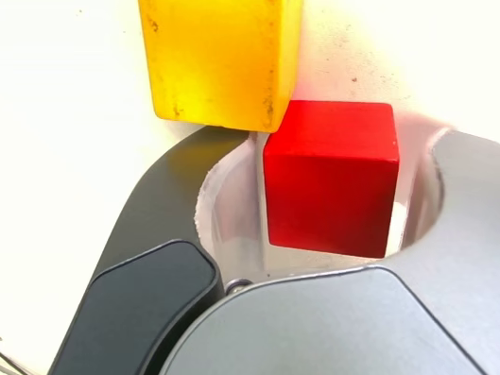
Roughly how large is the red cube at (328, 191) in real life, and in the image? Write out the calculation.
Actual size ≈ 5.3 cm
Edge pixels: (324, 252), (335, 102)
Size in pixels = √((335 − 324)² + (252 − 102)²) = 150 px
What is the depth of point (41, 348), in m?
0.328
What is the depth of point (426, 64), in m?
0.126
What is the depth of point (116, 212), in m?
0.205
